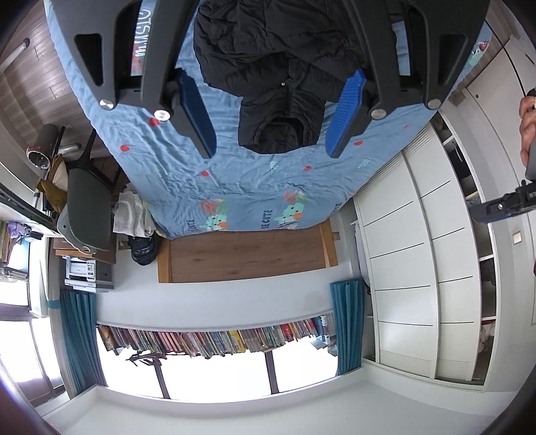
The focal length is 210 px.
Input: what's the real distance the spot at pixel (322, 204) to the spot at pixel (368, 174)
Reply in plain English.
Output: Approximately 44 centimeters.
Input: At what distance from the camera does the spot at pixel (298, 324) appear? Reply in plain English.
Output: Roughly 165 centimeters.
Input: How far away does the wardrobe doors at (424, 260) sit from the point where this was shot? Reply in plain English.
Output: 109 centimeters or so.
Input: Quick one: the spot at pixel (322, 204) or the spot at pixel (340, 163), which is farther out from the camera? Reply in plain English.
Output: The more distant is the spot at pixel (322, 204).
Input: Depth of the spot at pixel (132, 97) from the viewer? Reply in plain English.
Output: About 6 centimeters from the camera.
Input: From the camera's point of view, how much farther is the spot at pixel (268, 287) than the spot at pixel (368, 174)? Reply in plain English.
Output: The gap is 44 centimeters.
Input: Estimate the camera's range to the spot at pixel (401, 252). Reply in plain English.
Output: About 132 centimeters from the camera.
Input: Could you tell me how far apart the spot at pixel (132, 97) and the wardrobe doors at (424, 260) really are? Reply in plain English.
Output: About 156 centimeters apart.
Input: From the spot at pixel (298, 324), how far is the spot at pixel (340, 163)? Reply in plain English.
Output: Straight line: 142 centimeters.
